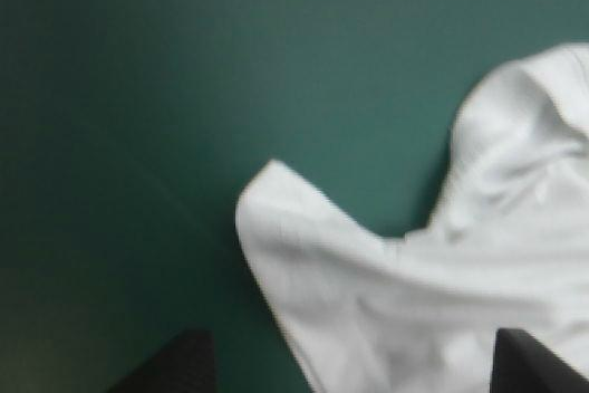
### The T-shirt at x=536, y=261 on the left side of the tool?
No

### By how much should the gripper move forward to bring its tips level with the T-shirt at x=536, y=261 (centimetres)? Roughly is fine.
Approximately 10 cm

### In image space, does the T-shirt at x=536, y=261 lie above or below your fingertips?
Above

